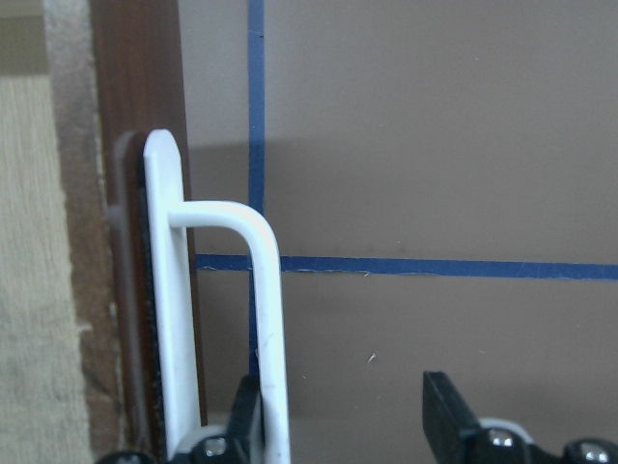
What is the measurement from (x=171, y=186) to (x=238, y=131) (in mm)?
148

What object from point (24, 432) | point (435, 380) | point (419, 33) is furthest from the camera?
point (419, 33)

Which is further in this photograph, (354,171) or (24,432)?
(354,171)

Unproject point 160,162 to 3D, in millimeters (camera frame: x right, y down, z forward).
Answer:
(-46, -20, 134)

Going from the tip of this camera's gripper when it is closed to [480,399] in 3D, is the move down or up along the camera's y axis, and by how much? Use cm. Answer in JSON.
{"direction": "down", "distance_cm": 4.8}

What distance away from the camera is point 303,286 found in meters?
0.284

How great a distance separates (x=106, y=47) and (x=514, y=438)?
143mm

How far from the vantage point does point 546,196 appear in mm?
270

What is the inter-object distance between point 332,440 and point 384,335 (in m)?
0.077

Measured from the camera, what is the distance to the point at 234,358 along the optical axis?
290mm

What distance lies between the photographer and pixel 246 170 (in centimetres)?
28.1

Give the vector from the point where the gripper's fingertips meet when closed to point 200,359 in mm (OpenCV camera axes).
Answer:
(-60, -4, 34)

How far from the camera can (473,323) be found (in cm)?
27.9

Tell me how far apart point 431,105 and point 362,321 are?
5.50 inches

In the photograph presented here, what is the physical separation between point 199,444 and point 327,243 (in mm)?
181

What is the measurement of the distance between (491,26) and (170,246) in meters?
0.234

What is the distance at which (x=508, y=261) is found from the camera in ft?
0.901

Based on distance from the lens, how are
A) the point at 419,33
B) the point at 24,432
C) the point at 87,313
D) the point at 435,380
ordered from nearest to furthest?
the point at 87,313
the point at 435,380
the point at 24,432
the point at 419,33

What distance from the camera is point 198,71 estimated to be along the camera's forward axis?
0.278m

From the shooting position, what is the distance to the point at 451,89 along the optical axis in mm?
269

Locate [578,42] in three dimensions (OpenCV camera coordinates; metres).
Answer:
(0.156, -0.111, 0.263)

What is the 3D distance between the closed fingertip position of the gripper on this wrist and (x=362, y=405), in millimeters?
140

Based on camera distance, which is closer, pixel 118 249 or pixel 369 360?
pixel 118 249

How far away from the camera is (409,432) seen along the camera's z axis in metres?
0.286

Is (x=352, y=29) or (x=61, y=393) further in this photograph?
(x=352, y=29)

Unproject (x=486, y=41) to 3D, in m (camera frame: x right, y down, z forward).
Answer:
(0.102, -0.112, 0.266)

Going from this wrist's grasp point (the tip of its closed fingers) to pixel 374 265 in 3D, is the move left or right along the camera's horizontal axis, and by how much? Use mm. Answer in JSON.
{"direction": "right", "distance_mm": 27}
